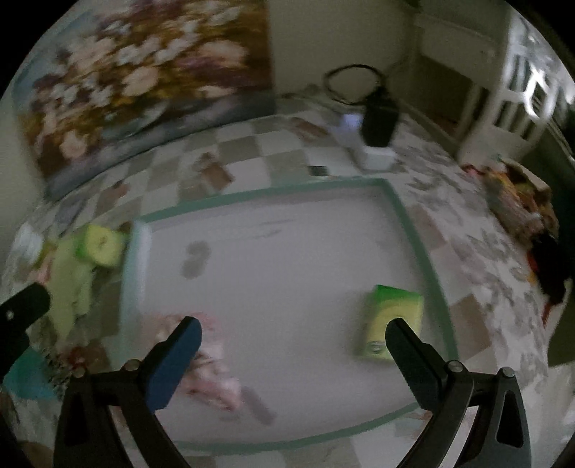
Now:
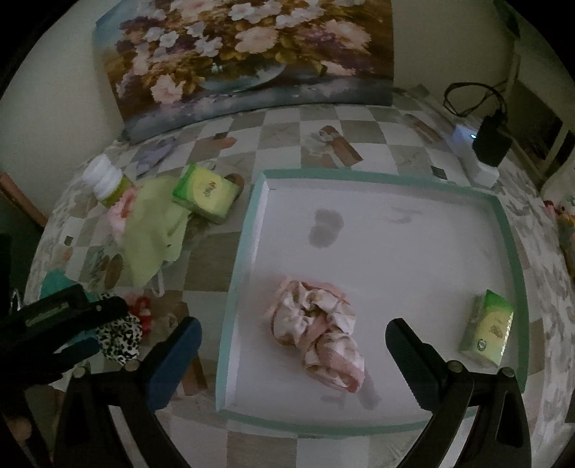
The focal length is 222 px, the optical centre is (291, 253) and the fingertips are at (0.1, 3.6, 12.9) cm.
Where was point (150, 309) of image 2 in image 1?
[83, 356]
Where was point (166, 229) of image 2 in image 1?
[74, 287]
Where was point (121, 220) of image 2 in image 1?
[45, 283]
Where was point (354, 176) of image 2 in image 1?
[220, 201]
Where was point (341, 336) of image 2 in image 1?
[207, 361]
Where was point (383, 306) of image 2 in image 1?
[256, 323]
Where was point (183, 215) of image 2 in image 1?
[87, 271]
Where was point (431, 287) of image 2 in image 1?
[307, 295]
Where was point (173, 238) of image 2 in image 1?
[82, 294]
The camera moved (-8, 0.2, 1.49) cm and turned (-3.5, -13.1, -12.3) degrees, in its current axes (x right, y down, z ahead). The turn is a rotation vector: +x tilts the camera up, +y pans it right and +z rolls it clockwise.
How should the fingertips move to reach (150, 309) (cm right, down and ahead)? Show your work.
Same point in image 1: (83, 356)
Lens distortion: too large to triangulate
Depth ≈ 20.7 cm
Right of the camera ≈ -15.8 cm
Down from the camera ≈ 6.3 cm
Offset = (right, down, depth) − fingertips = (-15.8, 6.3, 20.7) − (0.1, 3.6, 12.9) = (-15.9, 2.7, 7.8) cm
Would the fingertips close on that exact spot? no
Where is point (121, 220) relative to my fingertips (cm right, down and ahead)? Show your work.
Same point in image 1: (45, 283)
Lens distortion: too large to triangulate
Depth ≈ 19.4 cm
Right of the camera ≈ -19.1 cm
Down from the camera ≈ -3.7 cm
Offset = (right, down, depth) − fingertips = (-19.1, -3.7, 19.4) − (0.1, 3.6, 12.9) = (-19.2, -7.3, 6.5) cm
Would the fingertips close on that exact spot? no
